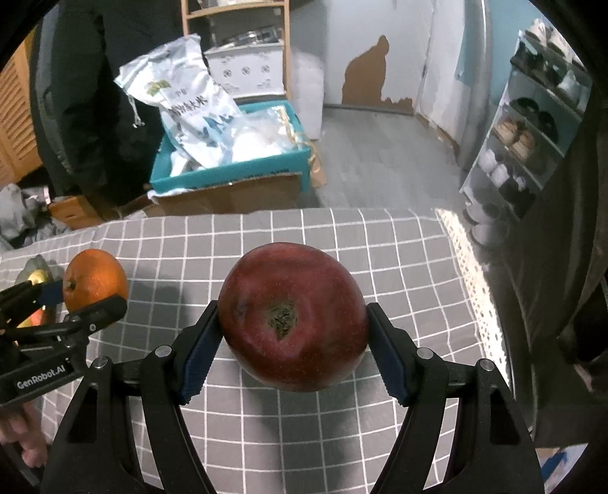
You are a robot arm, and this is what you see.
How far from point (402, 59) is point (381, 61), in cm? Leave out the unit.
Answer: 16.2
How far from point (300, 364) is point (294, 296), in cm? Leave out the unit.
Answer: 2.7
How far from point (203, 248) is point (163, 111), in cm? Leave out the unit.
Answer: 35.1
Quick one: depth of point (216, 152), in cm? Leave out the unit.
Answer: 48.2
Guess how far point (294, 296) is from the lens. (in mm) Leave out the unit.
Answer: 86
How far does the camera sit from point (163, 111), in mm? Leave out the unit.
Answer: 393
